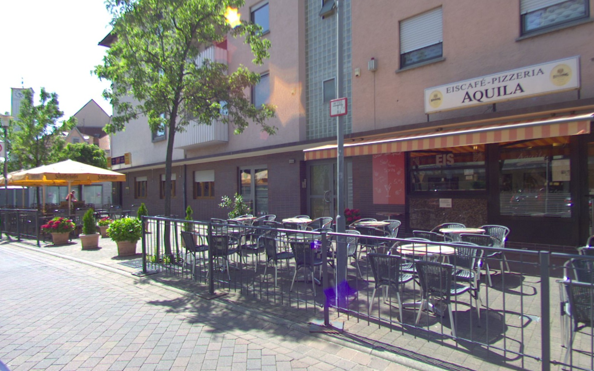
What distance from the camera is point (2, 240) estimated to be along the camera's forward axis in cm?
1188

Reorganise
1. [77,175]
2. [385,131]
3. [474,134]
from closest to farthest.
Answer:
[474,134], [385,131], [77,175]

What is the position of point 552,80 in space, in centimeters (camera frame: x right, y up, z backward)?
(489, 196, -718)

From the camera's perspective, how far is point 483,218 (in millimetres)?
8699

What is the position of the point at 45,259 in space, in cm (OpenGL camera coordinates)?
(-576, -165, -826)

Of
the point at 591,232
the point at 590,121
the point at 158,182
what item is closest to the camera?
the point at 590,121

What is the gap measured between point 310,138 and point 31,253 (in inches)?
324

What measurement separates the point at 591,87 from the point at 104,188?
123 ft

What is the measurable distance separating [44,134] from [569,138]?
2435cm

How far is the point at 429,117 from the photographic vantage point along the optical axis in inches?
376

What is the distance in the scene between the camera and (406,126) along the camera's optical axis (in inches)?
360

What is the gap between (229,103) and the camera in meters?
7.26

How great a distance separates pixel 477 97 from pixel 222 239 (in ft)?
24.0

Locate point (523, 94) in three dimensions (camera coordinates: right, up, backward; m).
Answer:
(4.57, 1.78, -7.55)

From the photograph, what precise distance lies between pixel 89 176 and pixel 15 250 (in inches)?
170

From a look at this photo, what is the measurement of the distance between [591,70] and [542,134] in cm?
247

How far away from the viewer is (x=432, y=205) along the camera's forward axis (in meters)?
9.47

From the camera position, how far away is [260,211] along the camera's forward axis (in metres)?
14.4

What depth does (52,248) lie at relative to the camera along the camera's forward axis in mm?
9756

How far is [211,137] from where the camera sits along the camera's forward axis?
15424mm

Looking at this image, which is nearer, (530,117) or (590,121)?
(590,121)

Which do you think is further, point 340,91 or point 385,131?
point 385,131

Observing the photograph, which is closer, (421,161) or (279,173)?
(421,161)
